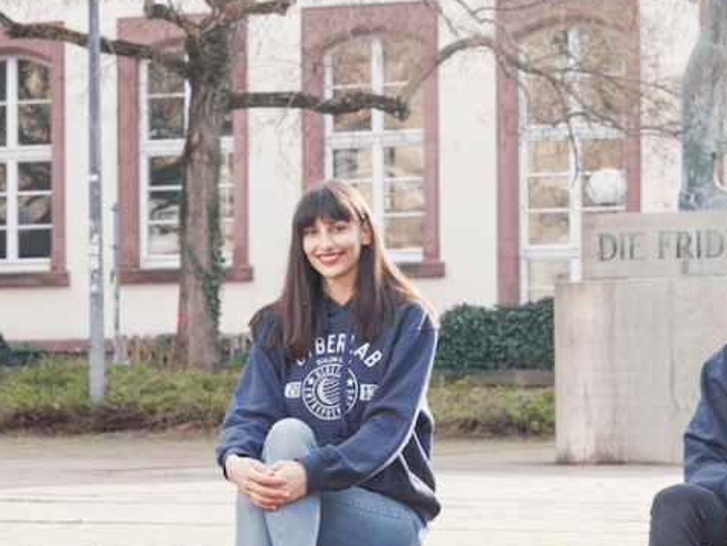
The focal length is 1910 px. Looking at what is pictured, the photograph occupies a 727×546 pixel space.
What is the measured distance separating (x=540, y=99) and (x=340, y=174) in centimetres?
446

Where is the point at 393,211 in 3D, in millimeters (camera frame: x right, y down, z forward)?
(387, -784, 24418)

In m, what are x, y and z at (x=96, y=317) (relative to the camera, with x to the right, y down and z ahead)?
(-2.81, 0.47, 20.11)

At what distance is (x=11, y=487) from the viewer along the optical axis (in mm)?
10270

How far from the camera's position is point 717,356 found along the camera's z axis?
5.02 m

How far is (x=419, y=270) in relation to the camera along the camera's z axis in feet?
77.3

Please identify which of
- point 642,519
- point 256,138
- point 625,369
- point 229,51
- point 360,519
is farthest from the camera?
point 256,138

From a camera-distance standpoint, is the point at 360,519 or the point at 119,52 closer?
the point at 360,519

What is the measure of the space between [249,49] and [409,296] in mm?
19231

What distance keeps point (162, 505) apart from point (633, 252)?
14.0 feet

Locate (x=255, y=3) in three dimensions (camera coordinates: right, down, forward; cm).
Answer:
(-101, -251, 1793)

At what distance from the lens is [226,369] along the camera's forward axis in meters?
20.6

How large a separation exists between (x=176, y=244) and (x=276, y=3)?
23.6ft

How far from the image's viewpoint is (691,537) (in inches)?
183

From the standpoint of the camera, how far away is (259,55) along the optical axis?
24235mm

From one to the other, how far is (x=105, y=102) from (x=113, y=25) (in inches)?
40.5

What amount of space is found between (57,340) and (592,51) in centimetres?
843

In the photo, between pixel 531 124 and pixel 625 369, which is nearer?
pixel 625 369

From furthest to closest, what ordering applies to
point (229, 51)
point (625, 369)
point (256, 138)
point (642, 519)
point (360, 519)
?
point (256, 138) → point (229, 51) → point (625, 369) → point (642, 519) → point (360, 519)

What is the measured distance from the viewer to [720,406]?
4.92 meters

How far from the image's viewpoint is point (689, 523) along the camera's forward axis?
4647mm

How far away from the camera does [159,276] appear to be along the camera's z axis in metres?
24.2

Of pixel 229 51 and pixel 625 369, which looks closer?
pixel 625 369
